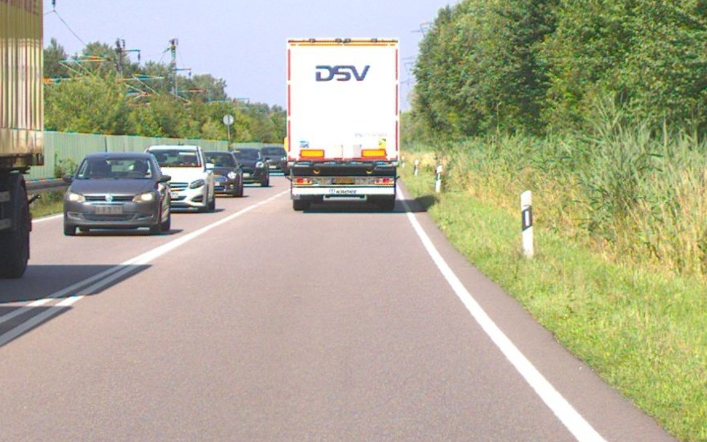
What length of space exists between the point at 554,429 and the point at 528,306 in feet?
37.9

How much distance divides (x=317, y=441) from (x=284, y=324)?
9.48 m

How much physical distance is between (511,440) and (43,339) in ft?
26.0

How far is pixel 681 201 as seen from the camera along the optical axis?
3157cm

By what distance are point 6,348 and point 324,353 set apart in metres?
2.35

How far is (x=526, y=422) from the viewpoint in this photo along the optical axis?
50.3ft

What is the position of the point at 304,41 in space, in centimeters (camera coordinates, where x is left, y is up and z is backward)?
(109, 400, -6188)

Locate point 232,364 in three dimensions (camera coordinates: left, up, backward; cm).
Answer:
(83, -98, -1907)

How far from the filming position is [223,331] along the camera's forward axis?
22532 mm

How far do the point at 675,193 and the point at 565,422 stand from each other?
17.3 m

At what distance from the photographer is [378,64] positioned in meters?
62.1

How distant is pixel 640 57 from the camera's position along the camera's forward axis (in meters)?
60.1

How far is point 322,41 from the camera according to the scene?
204 feet

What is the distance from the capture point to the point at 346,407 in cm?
1619

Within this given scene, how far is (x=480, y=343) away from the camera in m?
21.4

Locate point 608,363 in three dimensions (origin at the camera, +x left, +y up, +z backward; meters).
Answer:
(-1.77, -0.99, -19.28)

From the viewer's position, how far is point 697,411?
51.9 feet
